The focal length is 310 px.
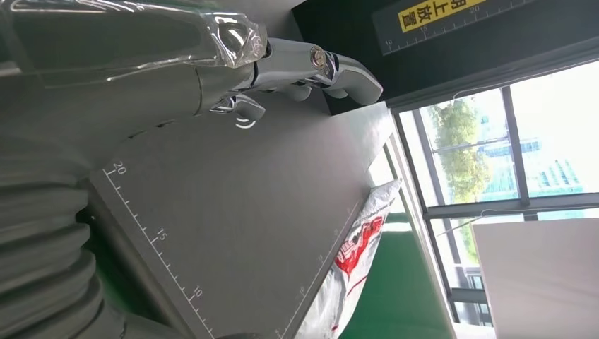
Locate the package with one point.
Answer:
(354,268)

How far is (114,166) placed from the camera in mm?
185

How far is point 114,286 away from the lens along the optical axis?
7.54 inches

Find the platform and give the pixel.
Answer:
(234,226)

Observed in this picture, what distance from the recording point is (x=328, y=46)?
15.89 inches
